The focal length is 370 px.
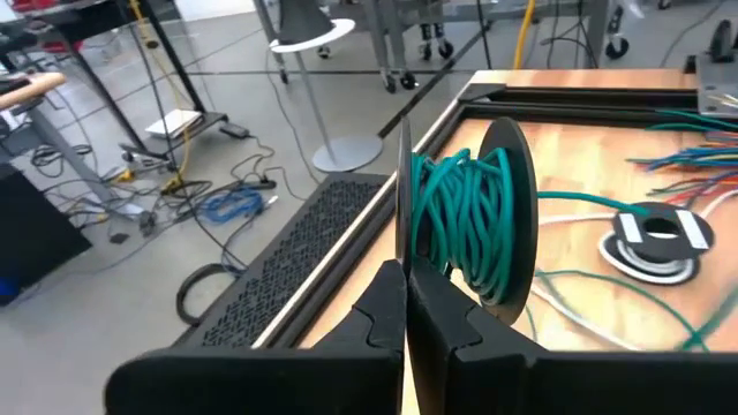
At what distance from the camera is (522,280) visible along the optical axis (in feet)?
0.360

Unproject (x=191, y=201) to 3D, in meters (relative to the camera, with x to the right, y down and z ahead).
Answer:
(-0.980, -0.055, 2.026)

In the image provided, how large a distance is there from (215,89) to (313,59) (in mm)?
958

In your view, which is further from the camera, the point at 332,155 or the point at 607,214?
the point at 332,155

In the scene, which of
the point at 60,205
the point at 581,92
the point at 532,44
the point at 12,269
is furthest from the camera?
the point at 532,44

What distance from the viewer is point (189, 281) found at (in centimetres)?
154.3

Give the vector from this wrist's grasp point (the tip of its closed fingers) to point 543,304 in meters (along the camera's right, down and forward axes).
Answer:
(0.133, 0.059, 0.201)

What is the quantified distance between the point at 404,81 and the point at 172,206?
64.96 inches

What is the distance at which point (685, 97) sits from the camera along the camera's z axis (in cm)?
45.9

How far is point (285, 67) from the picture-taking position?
337.1 centimetres

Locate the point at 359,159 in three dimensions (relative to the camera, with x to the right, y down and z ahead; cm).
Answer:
(-6.7, -26.9, 195.3)

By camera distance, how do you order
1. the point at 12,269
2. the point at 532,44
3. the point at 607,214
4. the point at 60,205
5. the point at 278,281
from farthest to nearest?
the point at 532,44, the point at 60,205, the point at 12,269, the point at 278,281, the point at 607,214

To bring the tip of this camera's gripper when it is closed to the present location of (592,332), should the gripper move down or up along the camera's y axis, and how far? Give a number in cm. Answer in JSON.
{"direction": "down", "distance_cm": 7.4}

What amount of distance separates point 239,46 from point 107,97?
8.040 ft

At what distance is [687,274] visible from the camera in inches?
11.58

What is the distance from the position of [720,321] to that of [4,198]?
232.6 centimetres

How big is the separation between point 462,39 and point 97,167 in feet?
9.334

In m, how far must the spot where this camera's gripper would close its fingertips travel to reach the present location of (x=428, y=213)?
0.022

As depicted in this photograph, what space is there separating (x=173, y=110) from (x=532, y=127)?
2.938 metres

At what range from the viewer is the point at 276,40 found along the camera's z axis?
165.5cm

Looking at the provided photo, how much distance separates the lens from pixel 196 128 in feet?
8.062

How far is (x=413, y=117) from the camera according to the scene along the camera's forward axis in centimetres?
221.9

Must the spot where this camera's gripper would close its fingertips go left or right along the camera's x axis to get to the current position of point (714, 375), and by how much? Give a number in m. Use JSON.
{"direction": "right", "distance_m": 0.022}

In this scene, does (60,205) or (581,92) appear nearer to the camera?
(581,92)

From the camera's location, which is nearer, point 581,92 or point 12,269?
point 581,92

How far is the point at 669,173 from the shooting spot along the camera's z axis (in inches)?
15.34

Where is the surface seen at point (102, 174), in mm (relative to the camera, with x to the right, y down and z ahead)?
(-1819, -246, 2492)
